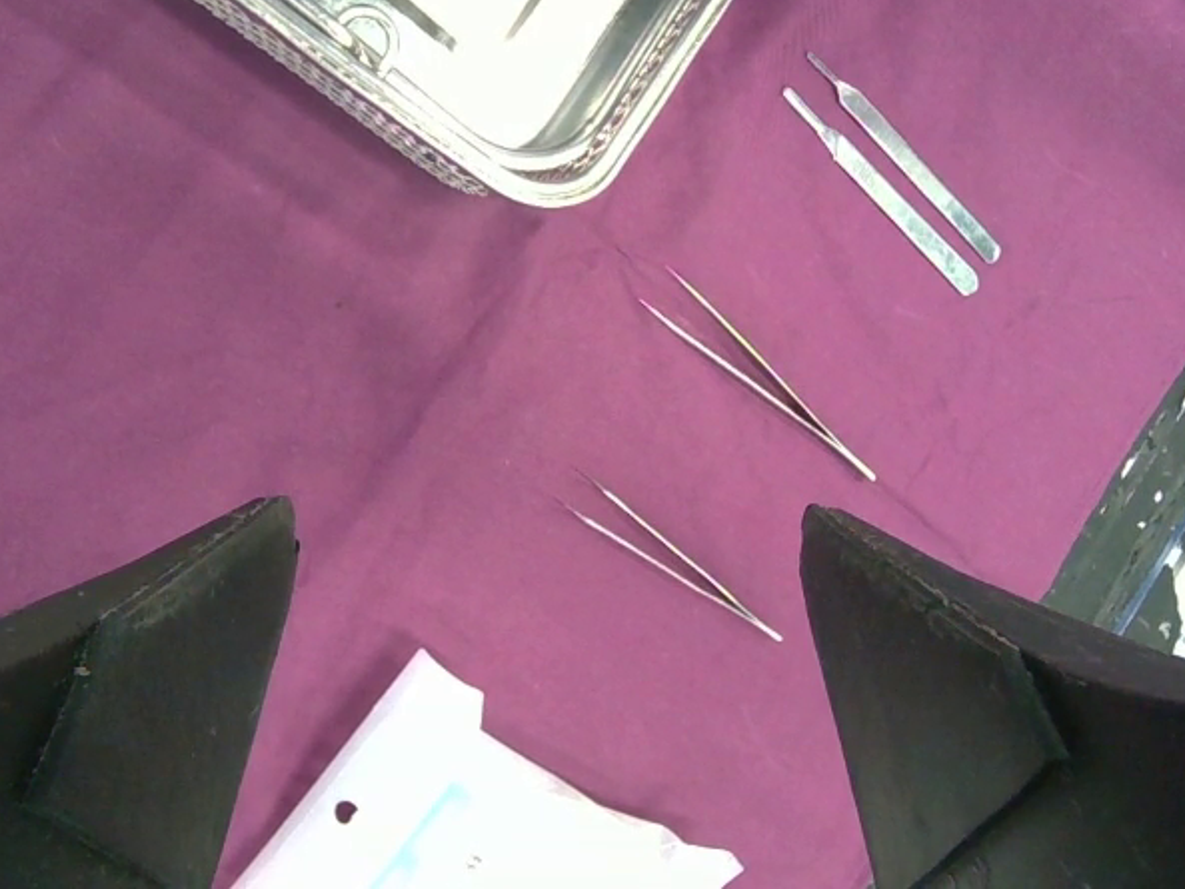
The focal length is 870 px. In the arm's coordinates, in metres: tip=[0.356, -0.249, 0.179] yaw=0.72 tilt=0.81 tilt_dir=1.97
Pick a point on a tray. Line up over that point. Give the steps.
Tray: at (504, 40)
Where the gripper would land: (408, 418)
Gap right in the image ≈ 0.033 m
Gap up in the image ≈ 0.127 m
Image right, in the arm's axes = (cos(yaw), sin(yaw)) = (cos(0.72), sin(0.72)) = (0.752, 0.659)
Image up, in the arm's axes = (-sin(yaw), cos(yaw)) = (-0.659, 0.752)
Move = gap right · image right + gap up · image up = 0.033 · (0.752, 0.659) + 0.127 · (-0.659, 0.752) = (-0.059, 0.117) m
Goal = tip + move = (0.356, -0.249) + (-0.059, 0.117) = (0.297, -0.132) m
Distance to move = √((-0.059)² + 0.117²) = 0.131 m
Lined up already (within 0.02 m)? 0.131 ≥ 0.02, so no
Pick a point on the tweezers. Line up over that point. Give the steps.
Tweezers: at (716, 594)
Where the gripper would land: (408, 418)
Gap right in the image ≈ 0.123 m
Gap up in the image ≈ -0.078 m
Image right, in the arm's axes = (cos(yaw), sin(yaw)) = (cos(0.72), sin(0.72)) = (0.752, 0.659)
Image up, in the arm's axes = (-sin(yaw), cos(yaw)) = (-0.659, 0.752)
Move = gap right · image right + gap up · image up = 0.123 · (0.752, 0.659) + (-0.078) · (-0.659, 0.752) = (0.144, 0.022) m
Goal = tip + move = (0.356, -0.249) + (0.144, 0.022) = (0.500, -0.227) m
Distance to move = √(0.144² + 0.022²) = 0.146 m
Lined up already (within 0.02 m)? 0.146 ≥ 0.02, so no
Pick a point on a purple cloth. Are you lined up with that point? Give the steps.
Purple cloth: at (108, 304)
Where the gripper would land: (408, 418)
Gap right in the image ≈ -0.092 m
Gap up in the image ≈ 0.039 m
Image right, in the arm's axes = (cos(yaw), sin(yaw)) = (cos(0.72), sin(0.72)) = (0.752, 0.659)
Image up, in the arm's axes = (-sin(yaw), cos(yaw)) = (-0.659, 0.752)
Move = gap right · image right + gap up · image up = -0.092 · (0.752, 0.659) + 0.039 · (-0.659, 0.752) = (-0.095, -0.031) m
Goal = tip + move = (0.356, -0.249) + (-0.095, -0.031) = (0.261, -0.280) m
Distance to move = √((-0.095)² + (-0.031)²) = 0.100 m
Lined up (within 0.02 m)? 0.100 ≥ 0.02, so no
